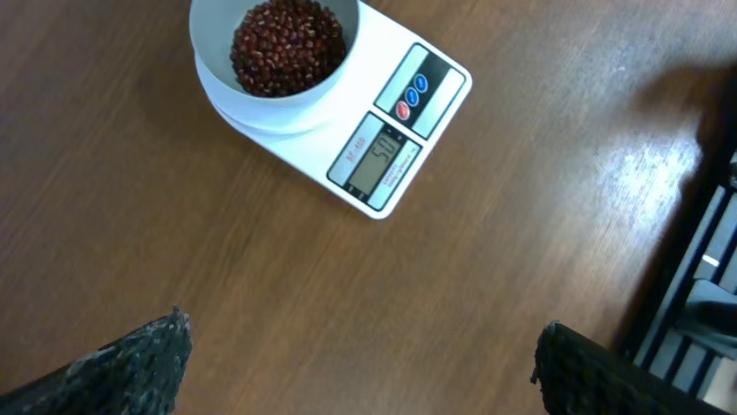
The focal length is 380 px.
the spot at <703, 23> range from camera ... 34.2 centimetres
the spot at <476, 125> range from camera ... 33.6 centimetres
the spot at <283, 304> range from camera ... 32.1 centimetres
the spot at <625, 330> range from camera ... 31.5 centimetres
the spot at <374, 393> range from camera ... 31.2 centimetres
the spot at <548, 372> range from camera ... 9.5 centimetres
